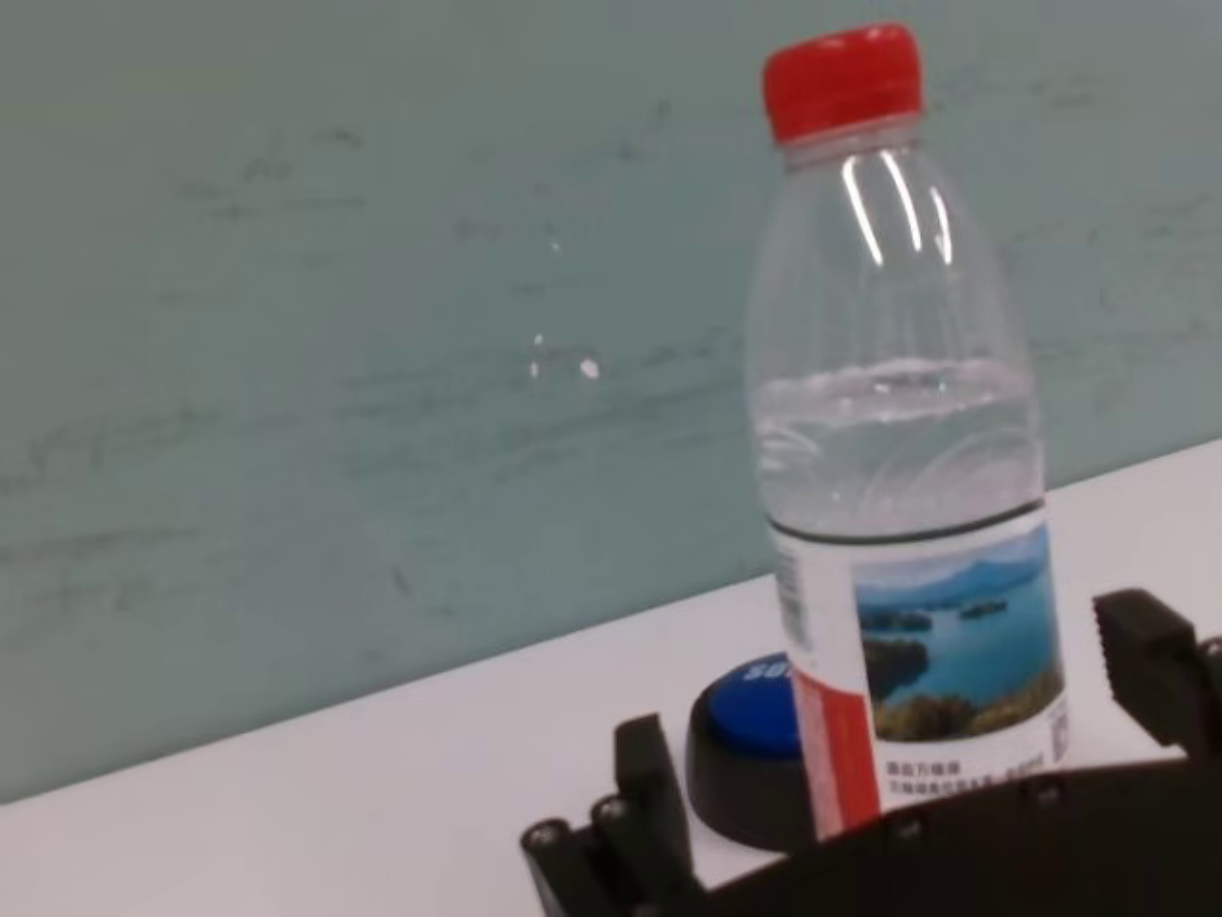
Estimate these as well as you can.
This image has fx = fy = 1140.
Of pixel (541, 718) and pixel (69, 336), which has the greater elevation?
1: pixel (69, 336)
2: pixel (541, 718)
1
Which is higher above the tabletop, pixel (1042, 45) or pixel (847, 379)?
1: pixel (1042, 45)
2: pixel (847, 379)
1
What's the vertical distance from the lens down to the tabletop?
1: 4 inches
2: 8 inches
2
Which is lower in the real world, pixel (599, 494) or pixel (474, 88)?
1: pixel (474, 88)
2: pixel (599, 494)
2
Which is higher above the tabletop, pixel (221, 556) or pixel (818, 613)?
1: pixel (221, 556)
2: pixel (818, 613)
2
